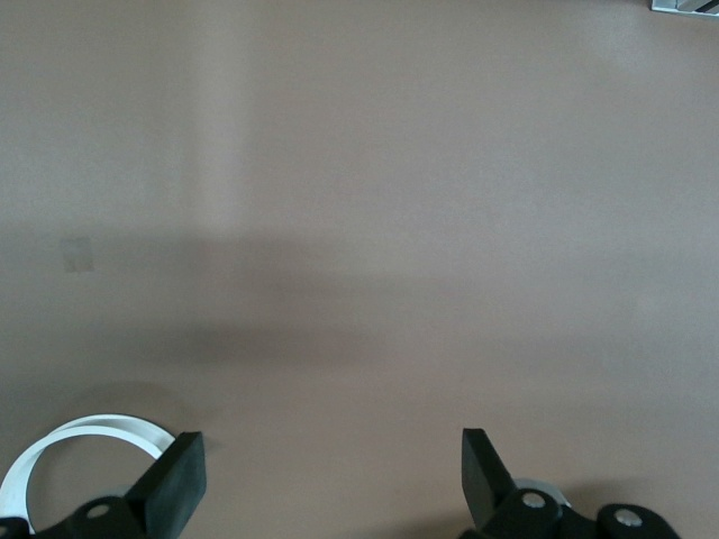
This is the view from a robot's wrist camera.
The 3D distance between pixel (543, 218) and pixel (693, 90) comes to 17.7 cm.
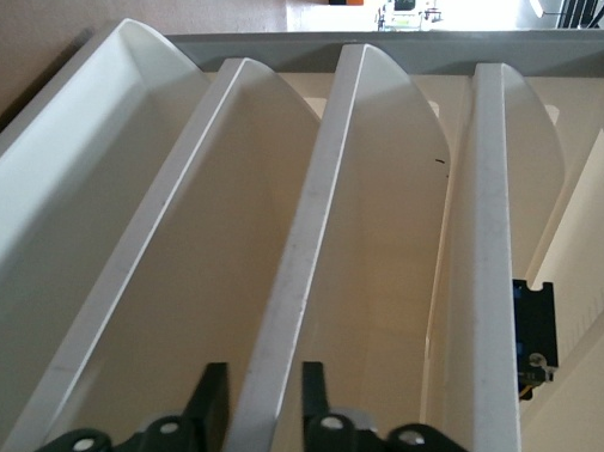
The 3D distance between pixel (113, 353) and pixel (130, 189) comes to 12.9 cm.
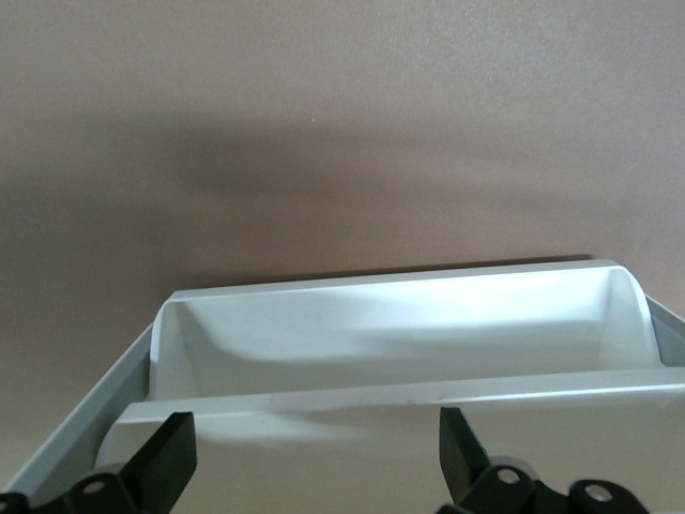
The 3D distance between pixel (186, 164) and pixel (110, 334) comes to 12.6 cm.
